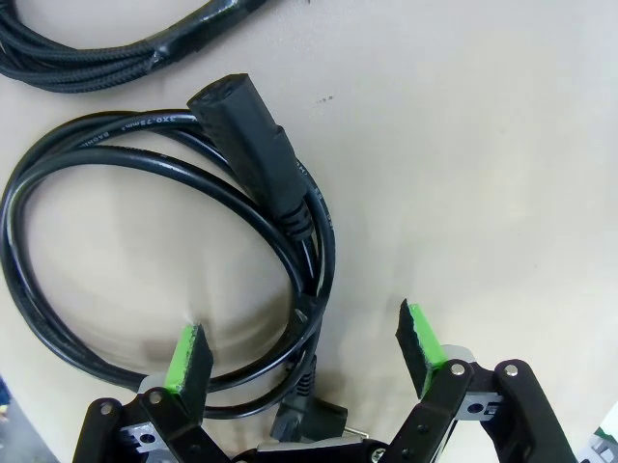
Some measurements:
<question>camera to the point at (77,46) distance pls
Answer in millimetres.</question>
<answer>102 millimetres</answer>
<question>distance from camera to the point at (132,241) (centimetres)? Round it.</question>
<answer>14 centimetres</answer>
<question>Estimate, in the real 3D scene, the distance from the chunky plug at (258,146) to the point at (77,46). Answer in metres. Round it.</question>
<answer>0.09 metres</answer>
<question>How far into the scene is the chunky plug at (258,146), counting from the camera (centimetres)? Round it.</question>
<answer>9 centimetres</answer>
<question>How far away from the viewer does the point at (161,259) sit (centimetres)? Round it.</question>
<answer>14 centimetres</answer>
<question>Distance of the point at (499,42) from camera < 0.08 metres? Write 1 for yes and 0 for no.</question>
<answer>0</answer>
